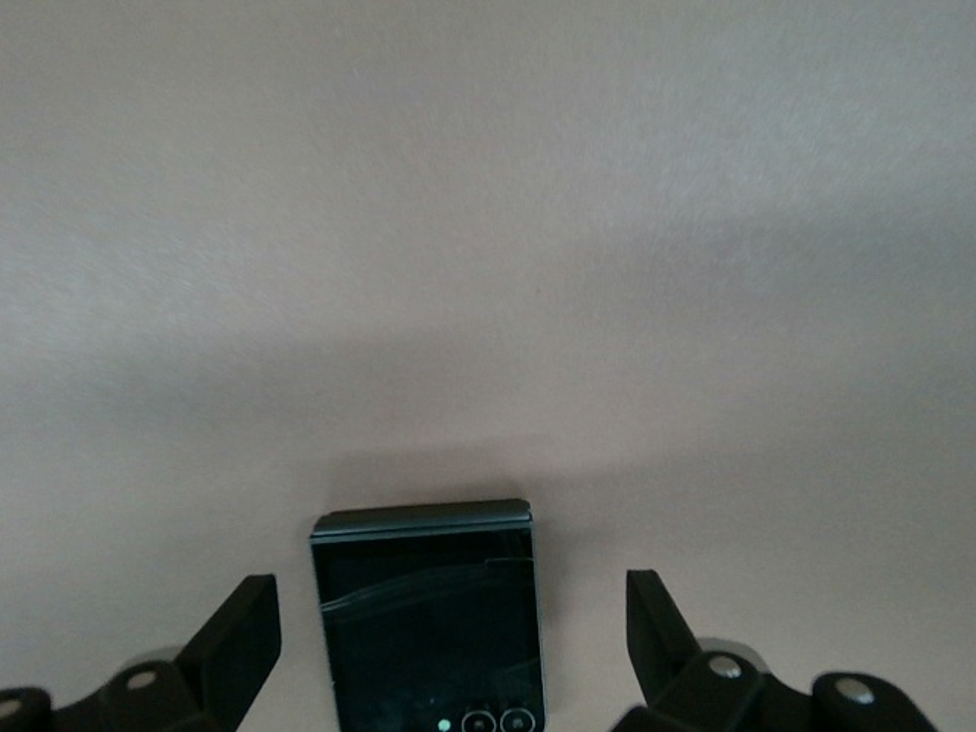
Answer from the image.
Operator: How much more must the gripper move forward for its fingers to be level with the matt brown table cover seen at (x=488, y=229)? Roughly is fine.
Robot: Approximately 3 centimetres.
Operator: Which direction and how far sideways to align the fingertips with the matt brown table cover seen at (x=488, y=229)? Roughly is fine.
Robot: Close to 1 centimetre right.
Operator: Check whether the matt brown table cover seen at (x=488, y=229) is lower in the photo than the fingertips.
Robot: No.
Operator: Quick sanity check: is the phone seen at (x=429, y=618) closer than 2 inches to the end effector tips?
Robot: yes
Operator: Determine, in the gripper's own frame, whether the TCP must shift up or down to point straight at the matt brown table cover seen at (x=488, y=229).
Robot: It's up.
